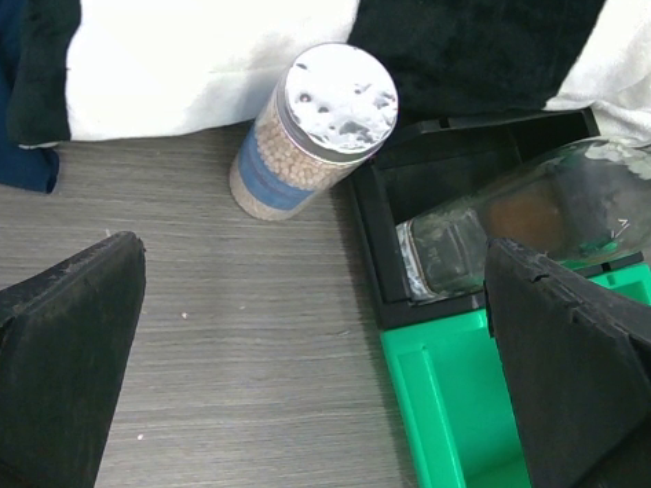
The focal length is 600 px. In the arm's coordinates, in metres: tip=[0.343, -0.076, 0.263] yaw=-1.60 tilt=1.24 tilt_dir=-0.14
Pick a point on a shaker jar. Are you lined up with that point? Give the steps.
Shaker jar: pixel (325, 123)
Going straight down, the gripper lands at: (191, 334)
Gap right in the image: about 0.036 m
Gap up in the image: about 0.081 m
Image right, in the arm's axes = (cos(yaw), sin(yaw)) = (cos(-1.60), sin(-1.60)) = (-0.029, -1.000)
Image up, in the arm's axes = (-sin(yaw), cos(yaw)) = (1.000, -0.029)
Move = gap right * image right + gap up * image up = 0.036 * (-0.029, -1.000) + 0.081 * (1.000, -0.029) = (0.080, -0.038) m
Target = tip + move = (0.343, -0.076) + (0.080, -0.038) = (0.423, -0.114) m
Distance to move = sqrt(0.080^2 + (-0.038)^2) = 0.089 m
Lined up (within 0.02 m)? 0.089 >= 0.02, so no
